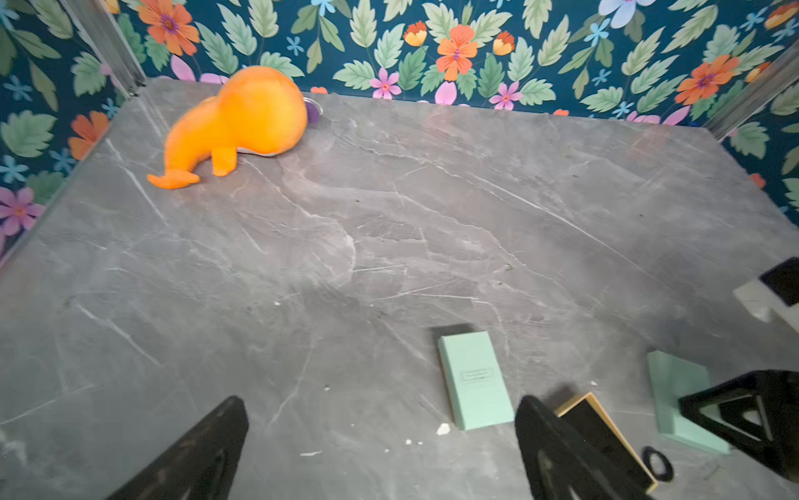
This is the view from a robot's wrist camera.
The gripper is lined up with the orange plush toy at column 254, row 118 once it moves 17.3cm to the left and 6.6cm up.
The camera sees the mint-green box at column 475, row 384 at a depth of 26.7cm.
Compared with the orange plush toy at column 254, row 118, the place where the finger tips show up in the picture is lower.
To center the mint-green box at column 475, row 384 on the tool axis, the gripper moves 8.5cm to the right and 13.8cm down.
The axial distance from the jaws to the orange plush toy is 34.0cm.
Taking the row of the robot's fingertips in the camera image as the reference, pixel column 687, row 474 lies below it.
